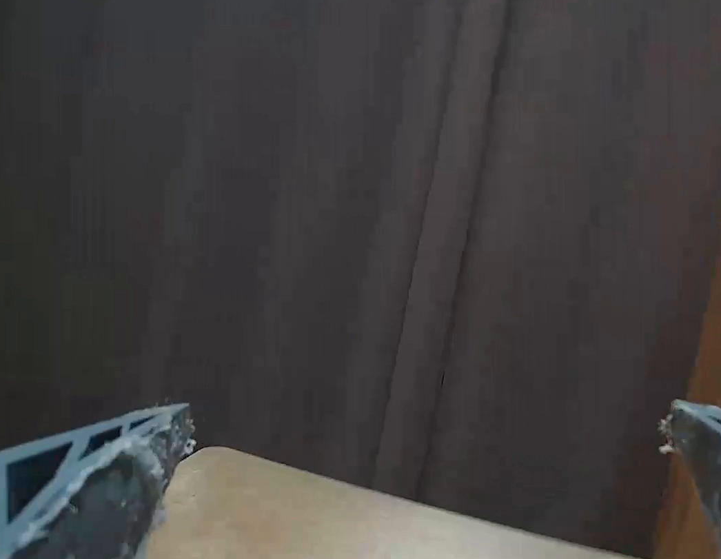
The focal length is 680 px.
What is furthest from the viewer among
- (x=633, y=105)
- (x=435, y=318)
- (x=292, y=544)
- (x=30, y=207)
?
(x=30, y=207)

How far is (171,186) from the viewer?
0.792m

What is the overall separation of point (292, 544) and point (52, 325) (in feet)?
1.834

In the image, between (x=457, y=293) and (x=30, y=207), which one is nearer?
(x=457, y=293)

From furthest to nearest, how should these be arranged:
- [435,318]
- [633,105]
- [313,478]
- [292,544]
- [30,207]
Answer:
[30,207] → [435,318] → [633,105] → [313,478] → [292,544]

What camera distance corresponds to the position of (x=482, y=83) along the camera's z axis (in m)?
0.673

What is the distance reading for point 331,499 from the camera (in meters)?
0.516

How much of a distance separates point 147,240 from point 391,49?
1.195ft

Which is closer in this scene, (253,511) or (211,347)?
(253,511)

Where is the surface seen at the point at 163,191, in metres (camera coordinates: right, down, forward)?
(-0.232, -0.100, 0.796)

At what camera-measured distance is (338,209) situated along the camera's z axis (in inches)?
29.24

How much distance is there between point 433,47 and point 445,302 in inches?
10.72

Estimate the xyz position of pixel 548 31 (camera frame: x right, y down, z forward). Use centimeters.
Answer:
(18.8, -25.2, 64.7)

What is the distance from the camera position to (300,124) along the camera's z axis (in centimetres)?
73.9

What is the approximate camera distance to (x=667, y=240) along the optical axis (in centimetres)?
65.3

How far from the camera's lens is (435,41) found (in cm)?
68.2

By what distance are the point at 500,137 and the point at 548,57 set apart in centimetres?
9.5

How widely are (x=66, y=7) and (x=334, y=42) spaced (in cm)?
34.3

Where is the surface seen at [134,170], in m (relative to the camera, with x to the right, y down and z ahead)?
(-0.269, -0.126, 0.802)

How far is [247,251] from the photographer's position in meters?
0.779

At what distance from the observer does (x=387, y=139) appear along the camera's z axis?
71.5 centimetres

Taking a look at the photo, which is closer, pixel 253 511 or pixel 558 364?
pixel 253 511

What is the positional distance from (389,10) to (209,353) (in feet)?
1.455
